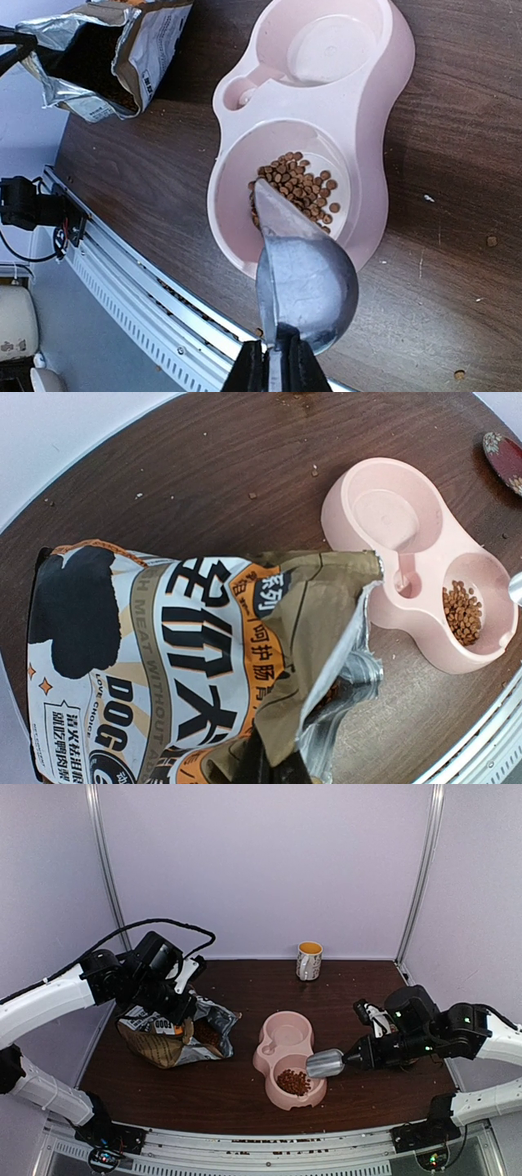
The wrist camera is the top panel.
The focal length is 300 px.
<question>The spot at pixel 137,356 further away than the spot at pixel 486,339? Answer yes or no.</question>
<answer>yes</answer>
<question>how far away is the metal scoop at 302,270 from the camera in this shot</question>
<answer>~10 cm</answer>
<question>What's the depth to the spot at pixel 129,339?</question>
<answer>~38 cm</answer>
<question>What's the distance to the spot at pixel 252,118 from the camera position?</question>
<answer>~25 cm</answer>
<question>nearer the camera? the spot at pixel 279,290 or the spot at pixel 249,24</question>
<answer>the spot at pixel 279,290</answer>
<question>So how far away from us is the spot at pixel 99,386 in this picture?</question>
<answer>~43 cm</answer>
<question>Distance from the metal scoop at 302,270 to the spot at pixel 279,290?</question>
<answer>~1 cm</answer>
